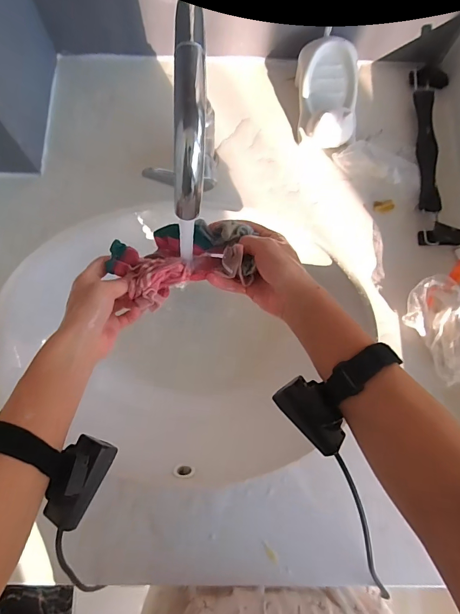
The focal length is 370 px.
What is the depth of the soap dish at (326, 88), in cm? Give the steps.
Edge pixels: (326, 27), (326, 149)
Real size ≈ 17.2 cm
Apparent size = 149 − 27 = 122 px
Depth = focal length × real size / apparent size = 370 × 17.2 / 122 = 52.2 cm
